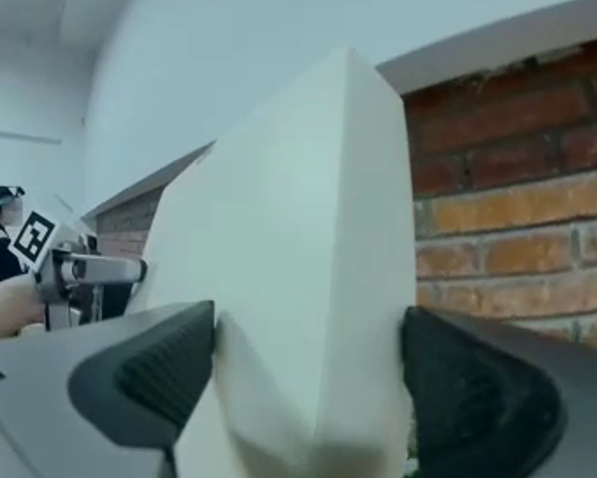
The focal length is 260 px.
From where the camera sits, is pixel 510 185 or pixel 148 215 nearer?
pixel 510 185

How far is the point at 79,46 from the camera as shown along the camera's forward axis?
1.637m

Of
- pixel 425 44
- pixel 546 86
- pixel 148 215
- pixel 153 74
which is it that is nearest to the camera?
pixel 425 44

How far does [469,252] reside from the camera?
0.323 m

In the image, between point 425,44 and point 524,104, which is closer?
point 425,44

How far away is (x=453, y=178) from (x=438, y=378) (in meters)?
0.327

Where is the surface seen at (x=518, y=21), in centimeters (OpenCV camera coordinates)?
(20.8, -18.6, 14.6)

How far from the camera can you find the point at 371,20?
0.230 metres

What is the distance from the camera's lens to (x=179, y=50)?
551 mm

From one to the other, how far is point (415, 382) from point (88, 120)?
2.599m

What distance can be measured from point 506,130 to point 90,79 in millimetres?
2948

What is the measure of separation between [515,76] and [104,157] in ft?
5.138

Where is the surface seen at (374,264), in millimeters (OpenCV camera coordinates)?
(26, 9, 89)

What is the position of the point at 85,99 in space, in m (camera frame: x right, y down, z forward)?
(-1.949, -1.137, 1.781)

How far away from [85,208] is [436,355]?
2.229 m

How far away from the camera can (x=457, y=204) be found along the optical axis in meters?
0.326

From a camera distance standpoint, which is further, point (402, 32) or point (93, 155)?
point (93, 155)

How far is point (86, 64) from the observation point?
1.715m

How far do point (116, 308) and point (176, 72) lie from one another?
579mm

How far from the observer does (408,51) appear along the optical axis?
0.212m

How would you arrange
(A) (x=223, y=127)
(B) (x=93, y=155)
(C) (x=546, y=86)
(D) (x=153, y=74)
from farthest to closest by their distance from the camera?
(B) (x=93, y=155)
(D) (x=153, y=74)
(A) (x=223, y=127)
(C) (x=546, y=86)

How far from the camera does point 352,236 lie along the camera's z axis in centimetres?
8.3

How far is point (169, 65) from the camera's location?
23.32 inches
